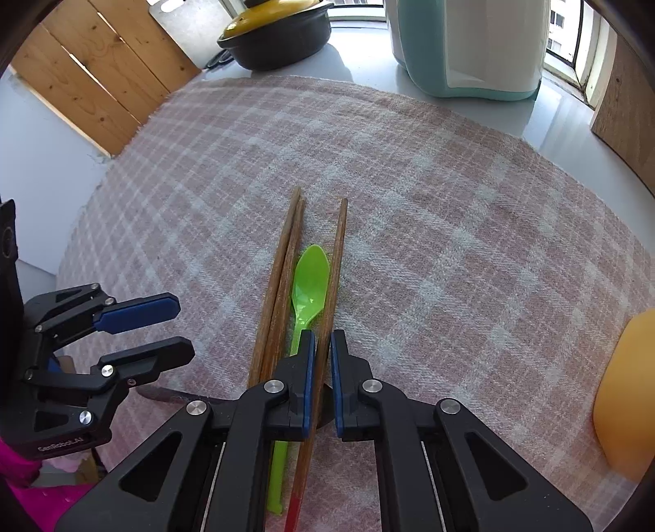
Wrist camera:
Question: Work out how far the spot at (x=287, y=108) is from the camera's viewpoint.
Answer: roughly 0.209 m

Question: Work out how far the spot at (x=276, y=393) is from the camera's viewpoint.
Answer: roughly 0.074 m

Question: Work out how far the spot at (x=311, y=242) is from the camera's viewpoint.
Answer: roughly 0.155 m

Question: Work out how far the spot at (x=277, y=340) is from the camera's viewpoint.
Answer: roughly 0.136 m

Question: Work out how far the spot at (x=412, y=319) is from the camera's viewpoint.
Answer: roughly 0.125 m

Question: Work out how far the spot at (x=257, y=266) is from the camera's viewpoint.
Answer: roughly 0.162 m

